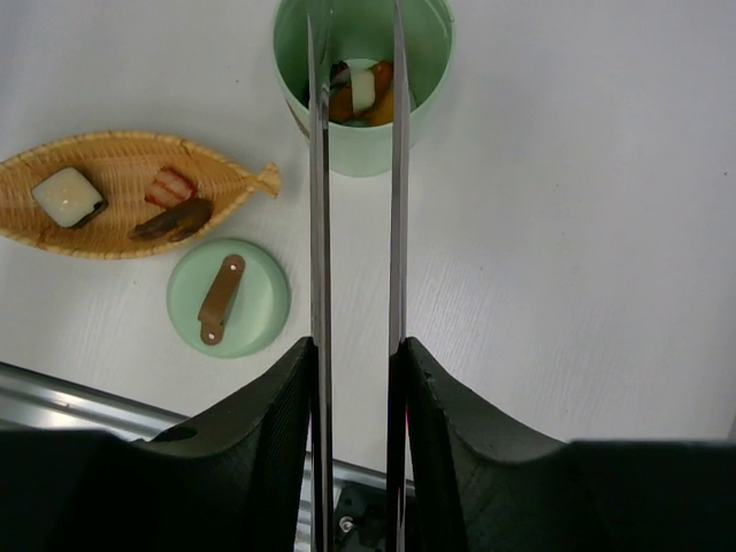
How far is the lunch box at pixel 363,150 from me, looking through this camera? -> 30.2 cm
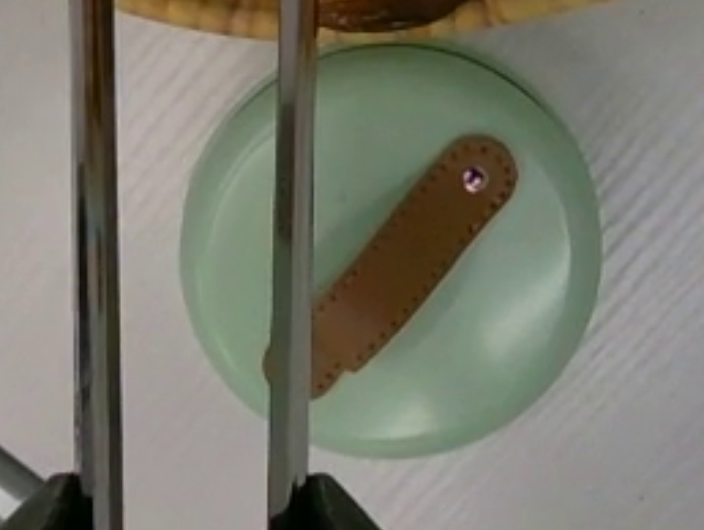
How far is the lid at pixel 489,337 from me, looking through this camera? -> 27.3 cm
